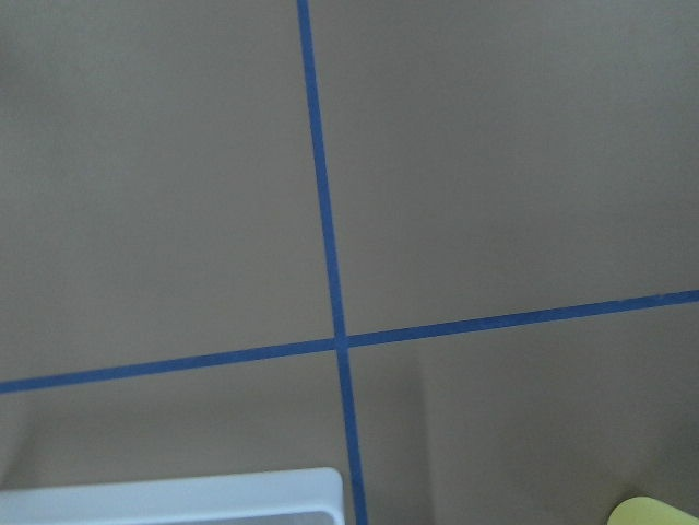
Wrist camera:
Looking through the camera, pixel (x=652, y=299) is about 41.8cm away.
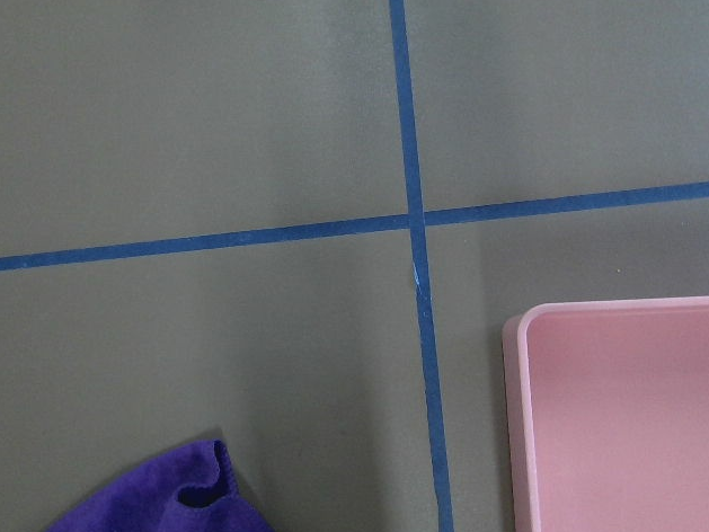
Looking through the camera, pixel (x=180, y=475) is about 35.8cm away.
